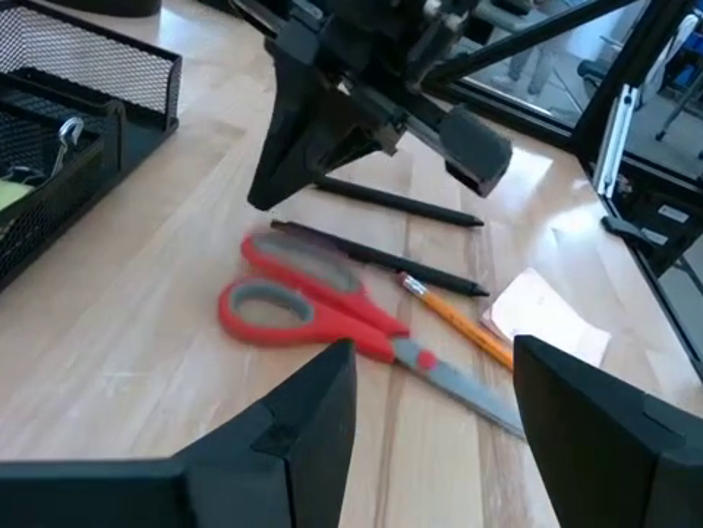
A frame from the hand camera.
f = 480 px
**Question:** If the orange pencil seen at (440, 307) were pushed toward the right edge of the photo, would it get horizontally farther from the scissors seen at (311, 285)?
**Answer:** yes

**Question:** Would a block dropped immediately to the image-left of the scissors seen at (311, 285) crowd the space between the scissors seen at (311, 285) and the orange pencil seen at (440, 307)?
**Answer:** no

